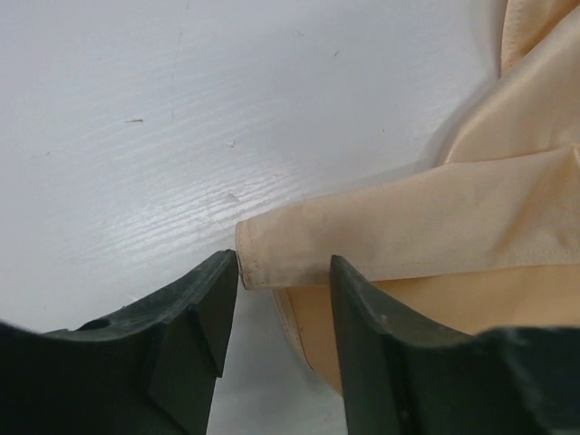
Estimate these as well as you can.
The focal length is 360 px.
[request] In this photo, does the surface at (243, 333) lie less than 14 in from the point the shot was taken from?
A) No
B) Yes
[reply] B) Yes
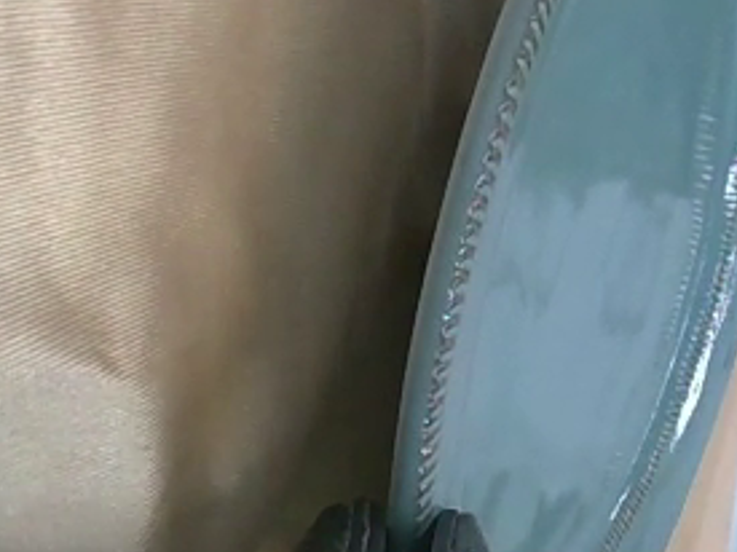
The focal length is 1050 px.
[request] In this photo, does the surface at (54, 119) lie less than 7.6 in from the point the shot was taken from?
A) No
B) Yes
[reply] B) Yes
